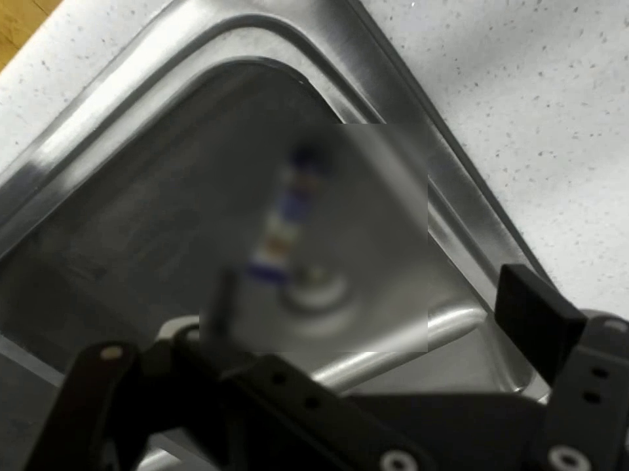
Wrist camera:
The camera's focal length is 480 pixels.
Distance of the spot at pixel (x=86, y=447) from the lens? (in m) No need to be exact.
~0.08 m.
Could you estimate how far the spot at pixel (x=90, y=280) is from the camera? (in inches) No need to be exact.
~20 in.
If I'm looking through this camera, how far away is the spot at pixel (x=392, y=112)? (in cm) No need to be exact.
~30 cm.
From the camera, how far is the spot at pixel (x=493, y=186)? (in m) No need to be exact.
~0.34 m.
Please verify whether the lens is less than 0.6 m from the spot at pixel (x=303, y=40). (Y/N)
Y.
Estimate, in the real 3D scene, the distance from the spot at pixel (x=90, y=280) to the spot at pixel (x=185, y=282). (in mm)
~105 mm.
